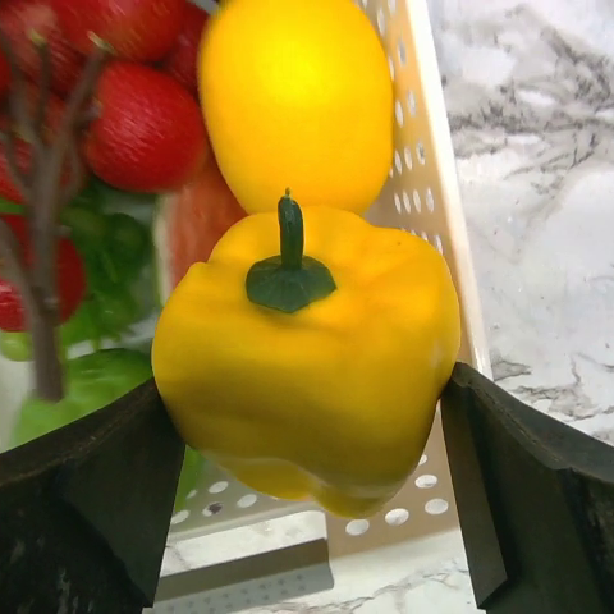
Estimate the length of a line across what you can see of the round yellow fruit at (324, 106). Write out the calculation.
True span ≈ 6.1 cm
Edges: (202, 106), (394, 106)
Apparent span = 394 − 202 = 192 px
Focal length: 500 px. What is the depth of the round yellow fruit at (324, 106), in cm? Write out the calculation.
Distance = focal length × true span ÷ apparent span = 500 × 6.1 ÷ 192 = 15.9 cm
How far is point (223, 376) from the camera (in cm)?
10.3
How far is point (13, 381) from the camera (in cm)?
23.2
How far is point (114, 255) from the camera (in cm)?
18.9
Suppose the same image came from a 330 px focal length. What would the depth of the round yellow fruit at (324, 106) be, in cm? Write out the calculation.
Distance = focal length × true span ÷ apparent span = 330 × 6.1 ÷ 192 = 10.5 cm
